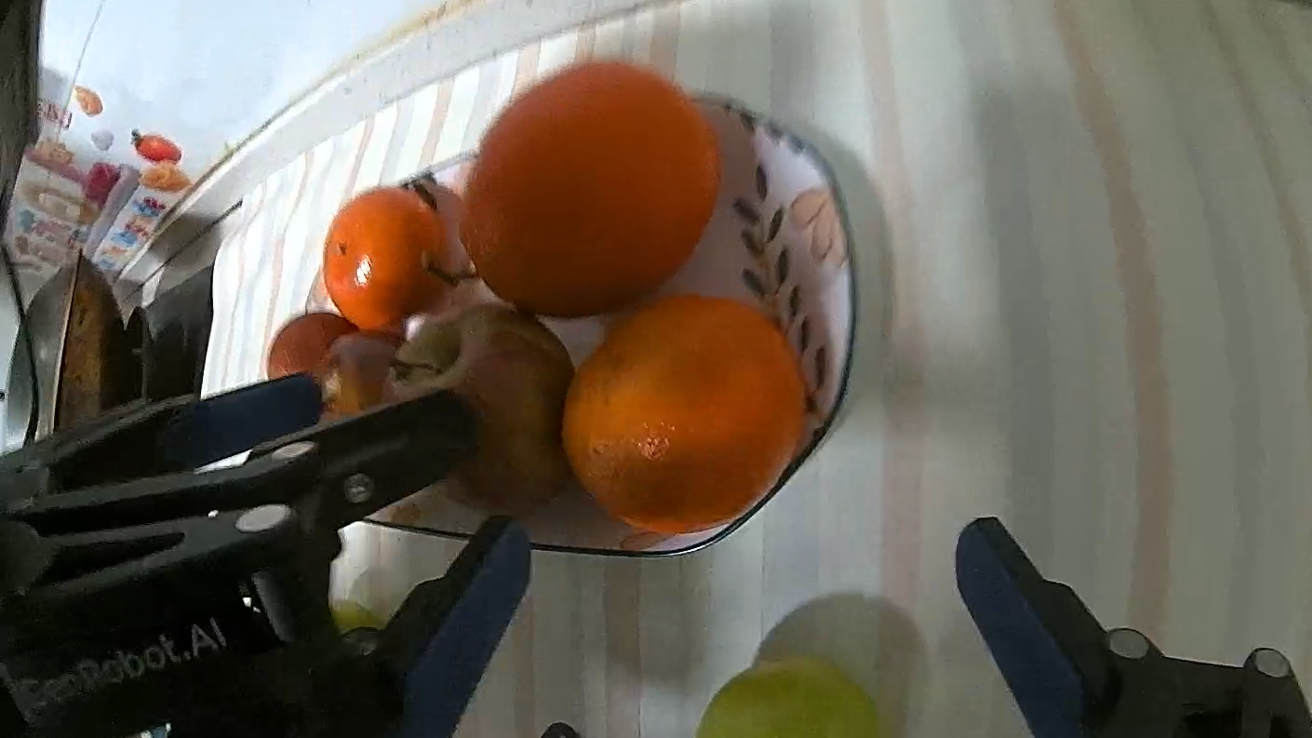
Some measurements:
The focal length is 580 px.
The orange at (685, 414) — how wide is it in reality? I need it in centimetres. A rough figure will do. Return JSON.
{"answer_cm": 5}
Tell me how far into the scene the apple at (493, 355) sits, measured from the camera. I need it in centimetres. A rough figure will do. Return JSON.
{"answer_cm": 15}
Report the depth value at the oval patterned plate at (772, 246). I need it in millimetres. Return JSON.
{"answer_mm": 185}
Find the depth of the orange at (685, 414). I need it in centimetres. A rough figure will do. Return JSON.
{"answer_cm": 13}
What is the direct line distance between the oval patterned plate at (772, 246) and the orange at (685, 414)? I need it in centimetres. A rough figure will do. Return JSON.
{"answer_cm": 8}
